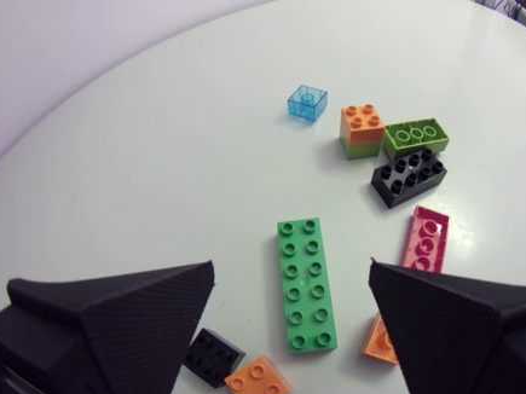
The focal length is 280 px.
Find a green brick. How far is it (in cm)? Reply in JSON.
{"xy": [308, 316], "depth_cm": 16.4}
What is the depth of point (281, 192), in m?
0.239
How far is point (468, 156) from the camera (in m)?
0.244
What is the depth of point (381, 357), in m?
0.141
